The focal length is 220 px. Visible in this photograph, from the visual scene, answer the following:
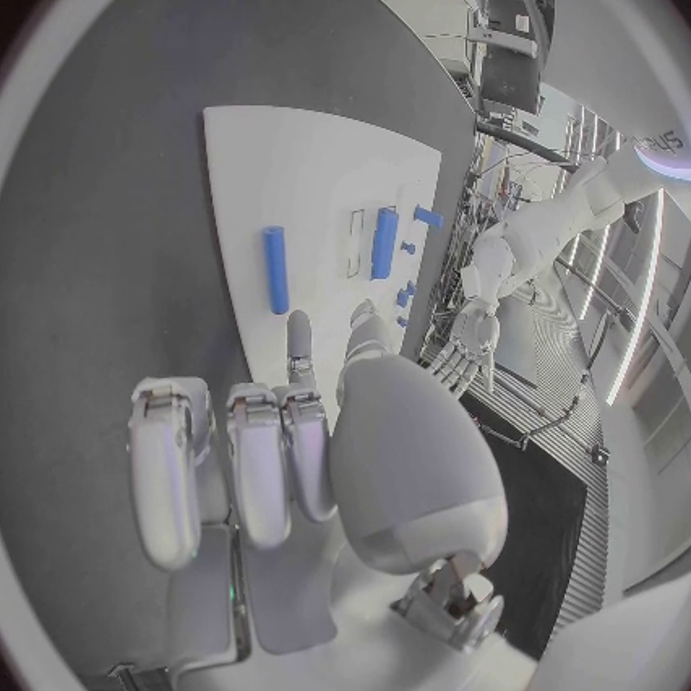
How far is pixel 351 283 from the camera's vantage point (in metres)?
0.243

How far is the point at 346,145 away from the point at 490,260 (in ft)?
1.091

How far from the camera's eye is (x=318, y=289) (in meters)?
0.206

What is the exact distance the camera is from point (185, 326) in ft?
0.391

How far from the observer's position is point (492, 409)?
100.8 centimetres

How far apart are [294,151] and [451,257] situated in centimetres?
69.3

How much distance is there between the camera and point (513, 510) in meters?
0.788

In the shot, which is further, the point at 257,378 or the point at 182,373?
the point at 257,378

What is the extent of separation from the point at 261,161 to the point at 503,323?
1.030 metres

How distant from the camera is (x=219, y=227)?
0.112 metres

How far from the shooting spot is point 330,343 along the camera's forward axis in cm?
25.8

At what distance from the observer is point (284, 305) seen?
0.524 feet

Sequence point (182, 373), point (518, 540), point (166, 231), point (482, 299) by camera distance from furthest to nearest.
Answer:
1. point (518, 540)
2. point (482, 299)
3. point (182, 373)
4. point (166, 231)

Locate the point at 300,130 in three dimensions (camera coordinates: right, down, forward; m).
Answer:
(-0.032, -0.121, 0.125)

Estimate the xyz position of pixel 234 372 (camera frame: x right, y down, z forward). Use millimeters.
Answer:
(-90, 17, 163)

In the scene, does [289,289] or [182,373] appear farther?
[289,289]

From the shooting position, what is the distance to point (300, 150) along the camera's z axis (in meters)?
0.132

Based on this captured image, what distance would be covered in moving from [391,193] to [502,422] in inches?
48.59

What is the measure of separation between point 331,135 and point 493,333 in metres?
0.380

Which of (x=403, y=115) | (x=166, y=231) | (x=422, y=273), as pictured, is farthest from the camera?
(x=422, y=273)

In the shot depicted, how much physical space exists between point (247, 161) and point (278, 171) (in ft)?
0.078

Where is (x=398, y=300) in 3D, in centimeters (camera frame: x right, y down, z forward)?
(9.3, -6.4, 38.0)
